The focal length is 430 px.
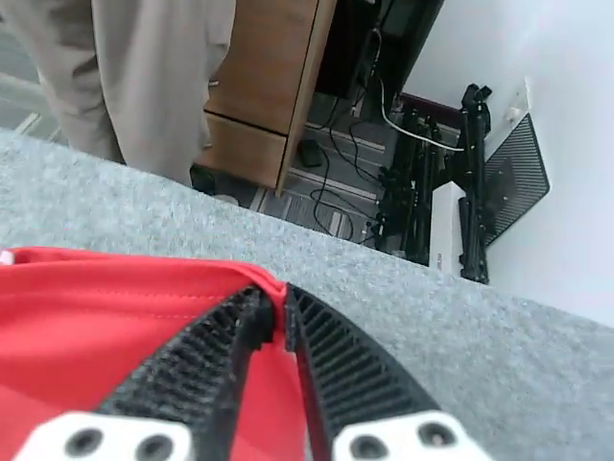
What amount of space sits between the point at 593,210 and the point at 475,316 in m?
0.67

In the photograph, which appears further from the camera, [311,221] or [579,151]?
[311,221]

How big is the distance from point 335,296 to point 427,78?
147.7cm

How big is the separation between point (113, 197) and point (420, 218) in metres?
1.09

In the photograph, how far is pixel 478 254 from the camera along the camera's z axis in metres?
1.11

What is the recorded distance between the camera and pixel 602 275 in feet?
2.46

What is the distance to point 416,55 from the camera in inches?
58.48

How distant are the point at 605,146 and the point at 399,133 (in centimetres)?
80.9

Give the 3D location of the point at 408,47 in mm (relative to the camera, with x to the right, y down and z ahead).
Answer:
(361, -598, 1474)

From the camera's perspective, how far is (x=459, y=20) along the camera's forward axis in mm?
1406

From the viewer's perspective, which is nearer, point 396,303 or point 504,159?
point 396,303

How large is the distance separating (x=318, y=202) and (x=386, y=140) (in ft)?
1.35

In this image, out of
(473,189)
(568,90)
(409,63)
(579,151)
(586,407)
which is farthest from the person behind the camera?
(409,63)

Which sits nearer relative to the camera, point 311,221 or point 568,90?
point 568,90

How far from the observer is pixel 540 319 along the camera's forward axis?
32.9 cm

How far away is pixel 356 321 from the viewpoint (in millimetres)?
302

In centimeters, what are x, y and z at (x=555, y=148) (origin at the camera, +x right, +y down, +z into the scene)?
(60.3, -18.1, 103.5)

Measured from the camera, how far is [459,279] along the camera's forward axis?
0.34 m

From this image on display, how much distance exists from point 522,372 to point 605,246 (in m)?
0.60

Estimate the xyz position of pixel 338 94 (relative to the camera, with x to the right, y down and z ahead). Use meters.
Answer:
(0.136, -0.477, 1.593)

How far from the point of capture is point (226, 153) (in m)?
1.20

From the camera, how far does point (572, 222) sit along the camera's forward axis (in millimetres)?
882

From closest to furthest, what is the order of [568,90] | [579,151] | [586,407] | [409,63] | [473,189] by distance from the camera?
1. [586,407]
2. [579,151]
3. [568,90]
4. [473,189]
5. [409,63]
